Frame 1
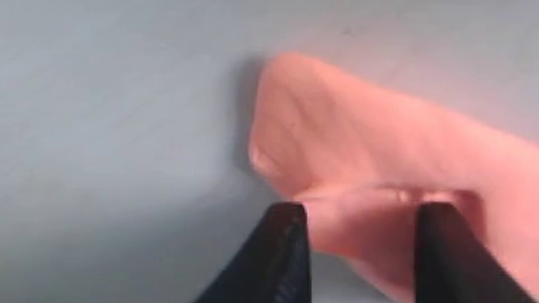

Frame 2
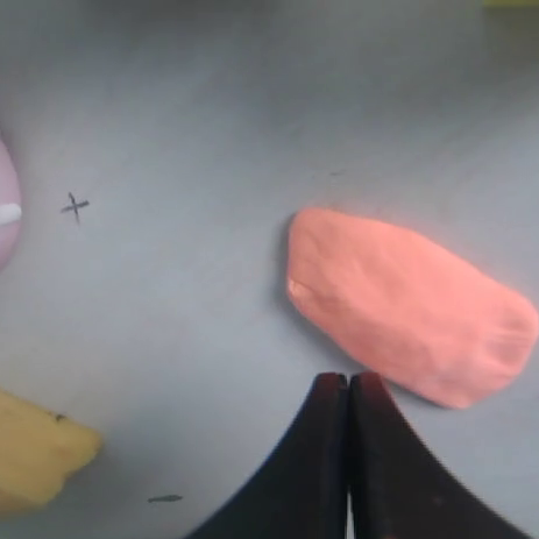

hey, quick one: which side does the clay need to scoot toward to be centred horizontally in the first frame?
left
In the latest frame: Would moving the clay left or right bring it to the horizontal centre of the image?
left
